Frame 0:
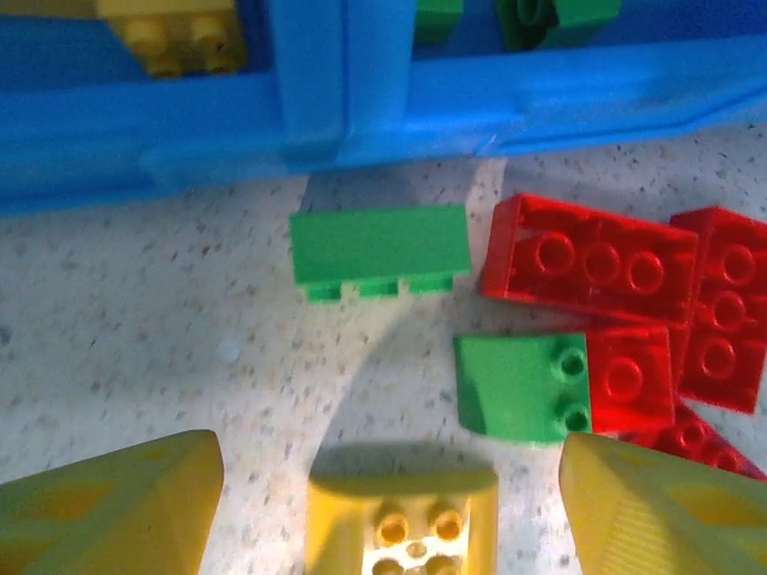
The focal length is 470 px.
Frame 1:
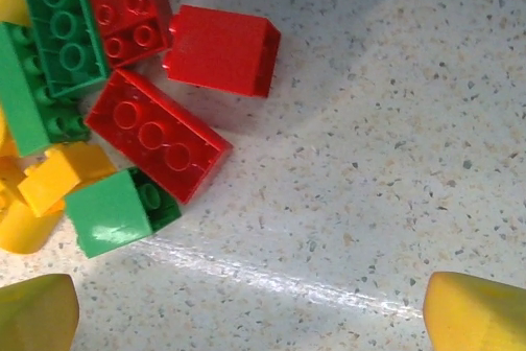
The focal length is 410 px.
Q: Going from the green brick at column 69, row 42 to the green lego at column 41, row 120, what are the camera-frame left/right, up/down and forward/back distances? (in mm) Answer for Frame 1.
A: left 10 millimeters / down 38 millimeters / back 7 millimeters
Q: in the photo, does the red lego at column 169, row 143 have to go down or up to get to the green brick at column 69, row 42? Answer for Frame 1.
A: up
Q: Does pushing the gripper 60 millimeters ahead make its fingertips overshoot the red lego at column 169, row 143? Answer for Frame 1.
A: nope
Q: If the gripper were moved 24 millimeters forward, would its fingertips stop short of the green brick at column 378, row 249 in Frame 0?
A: yep
